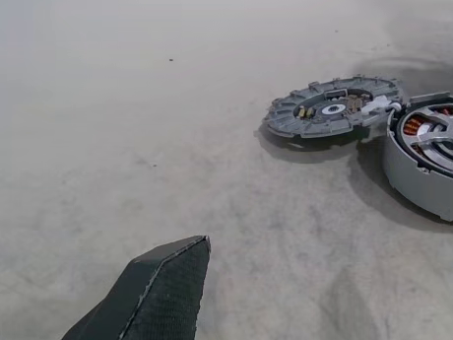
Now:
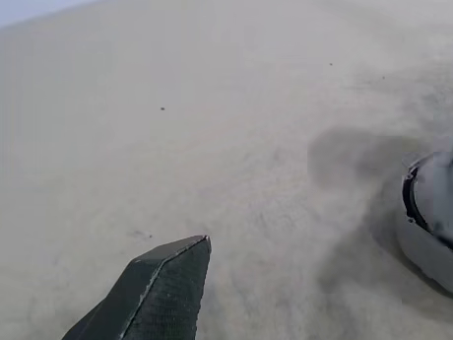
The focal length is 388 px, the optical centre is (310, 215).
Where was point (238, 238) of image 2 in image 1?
[238, 171]
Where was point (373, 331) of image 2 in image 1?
[358, 252]
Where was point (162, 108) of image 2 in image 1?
[171, 58]
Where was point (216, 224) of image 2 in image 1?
[217, 157]
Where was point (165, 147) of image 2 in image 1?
[173, 91]
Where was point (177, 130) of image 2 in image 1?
[185, 77]
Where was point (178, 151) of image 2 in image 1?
[185, 95]
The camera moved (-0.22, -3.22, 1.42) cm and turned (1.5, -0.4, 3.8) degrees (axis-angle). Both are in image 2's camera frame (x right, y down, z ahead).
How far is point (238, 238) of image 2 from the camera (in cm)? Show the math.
Same point in image 1: (238, 171)
Lens distortion: small
With the camera's turn undone = (238, 171) rotated by (-1.5, 0.4, -3.8) degrees = (239, 186)
Disparity in y = 186 - 238 = -52 px
Pixels from centre = 186 - 215 = -29 px
Depth = (focal length * move down - pixels from centre * move ahead) / disparity = (388 * (-3.22) - (-29) * 1.42) / (-52) = (-1249.36 - (-41.18)) / (-52) = -1208.18 / (-52) = 23.2 cm
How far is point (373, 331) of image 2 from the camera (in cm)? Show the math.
Same point in image 1: (358, 252)
Lens distortion: small
With the camera's turn undone = (358, 252) rotated by (-1.5, 0.4, -3.8) degrees = (364, 259)
Disparity in y = 259 - 331 = -72 px
Pixels from centre = 259 - 215 = 44 px
Depth = (focal length * move down - pixels from centre * move ahead) / disparity = (388 * (-3.22) - 44 * 1.42) / (-72) = (-1249.36 - 62.48) / (-72) = -1311.84 / (-72) = 18.2 cm
